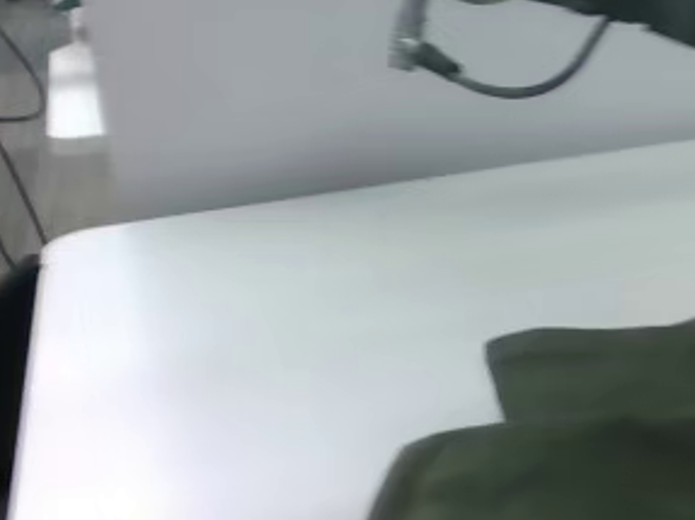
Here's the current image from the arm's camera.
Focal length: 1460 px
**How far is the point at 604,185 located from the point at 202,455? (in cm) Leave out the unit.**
35.9

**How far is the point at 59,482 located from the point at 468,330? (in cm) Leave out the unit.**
20.1

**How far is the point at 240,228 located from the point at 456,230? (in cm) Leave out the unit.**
13.0

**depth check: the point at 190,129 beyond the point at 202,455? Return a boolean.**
True

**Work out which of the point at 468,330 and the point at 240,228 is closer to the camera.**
point at 468,330

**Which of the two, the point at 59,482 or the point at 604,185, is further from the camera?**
point at 604,185

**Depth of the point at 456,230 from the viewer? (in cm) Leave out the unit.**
82.5

